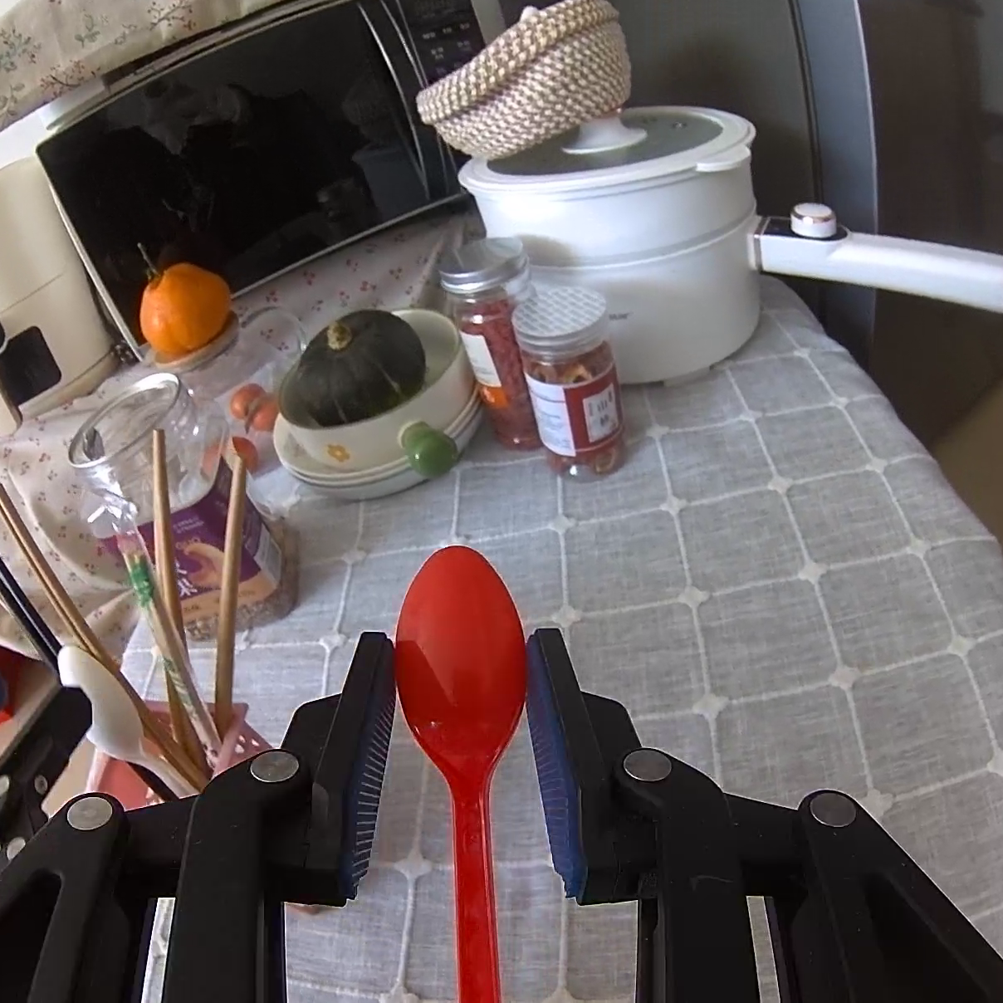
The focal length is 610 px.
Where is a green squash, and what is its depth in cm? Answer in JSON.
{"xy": [364, 367], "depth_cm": 42.4}
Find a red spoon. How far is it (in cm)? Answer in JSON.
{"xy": [460, 667], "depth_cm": 11.6}
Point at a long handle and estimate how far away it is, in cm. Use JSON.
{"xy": [967, 277], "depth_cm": 29.9}
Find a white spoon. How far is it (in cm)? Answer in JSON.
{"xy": [114, 723], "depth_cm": 20.6}
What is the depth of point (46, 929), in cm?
4.7
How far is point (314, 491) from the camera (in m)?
0.463
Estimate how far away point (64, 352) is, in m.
0.577
